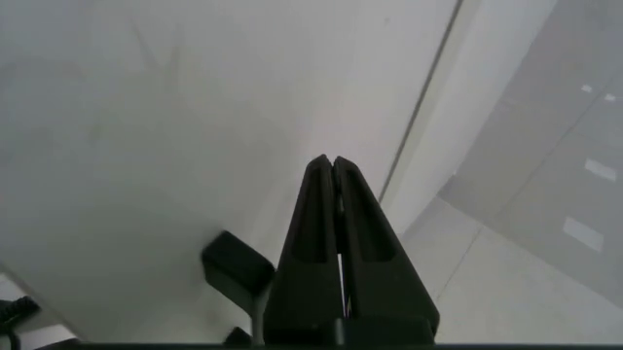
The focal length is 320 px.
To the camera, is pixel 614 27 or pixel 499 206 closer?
pixel 614 27

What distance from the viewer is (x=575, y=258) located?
84.9 centimetres

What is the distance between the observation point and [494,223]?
3.084ft

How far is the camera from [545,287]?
79.1 centimetres

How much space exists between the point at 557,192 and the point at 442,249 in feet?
1.120

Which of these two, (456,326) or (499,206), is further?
(499,206)

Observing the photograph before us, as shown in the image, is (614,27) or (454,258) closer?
(614,27)

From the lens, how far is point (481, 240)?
2.916 ft

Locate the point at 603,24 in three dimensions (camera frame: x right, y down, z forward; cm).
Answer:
(60.3, -31.7, 64.3)

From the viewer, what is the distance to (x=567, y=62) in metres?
0.705

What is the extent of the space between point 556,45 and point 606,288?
0.626 meters

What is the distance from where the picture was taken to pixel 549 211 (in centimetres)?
87.4

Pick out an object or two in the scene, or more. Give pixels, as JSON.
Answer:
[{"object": "black block", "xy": [237, 267]}]

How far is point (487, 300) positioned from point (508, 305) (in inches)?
1.99

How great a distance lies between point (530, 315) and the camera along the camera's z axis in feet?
2.432

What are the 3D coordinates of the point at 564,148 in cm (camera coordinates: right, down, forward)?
(63.6, -7.4, 78.2)

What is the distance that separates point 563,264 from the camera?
849 millimetres

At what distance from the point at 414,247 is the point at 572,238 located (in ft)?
1.421
